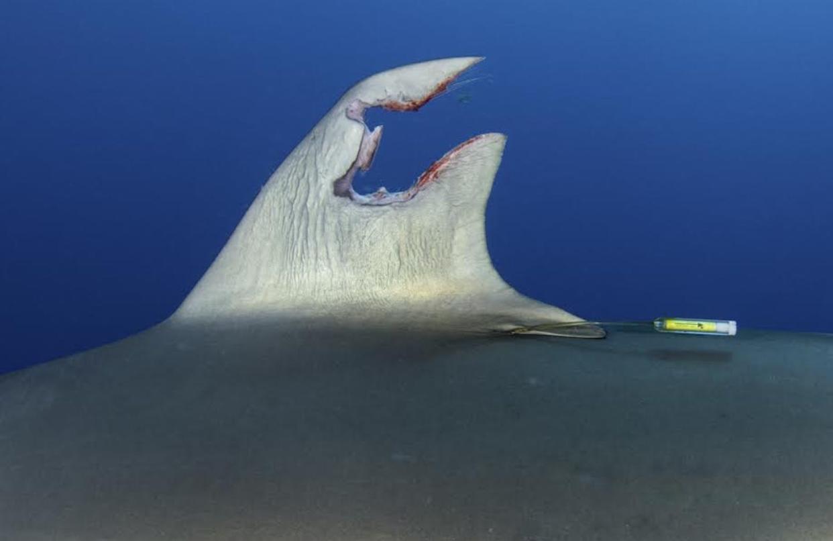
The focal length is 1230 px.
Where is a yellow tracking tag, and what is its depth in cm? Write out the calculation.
Pixel: (695, 326)
Endpoints: (654, 324), (736, 327)
Size in the image = sqrt((736 - 654)**2 + (327 - 324)**2) = 82 px
True size ~ 10.5 cm
Distance = focal length * true size / size in the image = 1230 * 10.5 / 82 = 157.5 cm
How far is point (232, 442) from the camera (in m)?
1.339
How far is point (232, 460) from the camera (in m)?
1.318
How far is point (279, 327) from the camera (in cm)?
154.0
